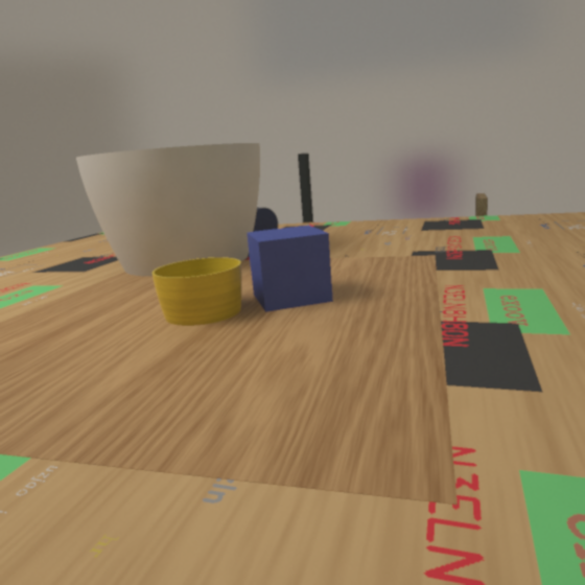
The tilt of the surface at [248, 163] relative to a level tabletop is 84°.
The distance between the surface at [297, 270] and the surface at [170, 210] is 0.179 m.
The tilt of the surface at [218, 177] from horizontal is 83°.
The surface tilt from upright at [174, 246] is 17°.
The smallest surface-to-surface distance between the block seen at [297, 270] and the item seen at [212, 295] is 0.012 m.
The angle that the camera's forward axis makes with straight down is 74°.
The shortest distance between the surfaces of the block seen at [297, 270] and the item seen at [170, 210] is 0.105 m.
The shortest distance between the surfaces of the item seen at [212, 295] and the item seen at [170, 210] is 0.101 m.
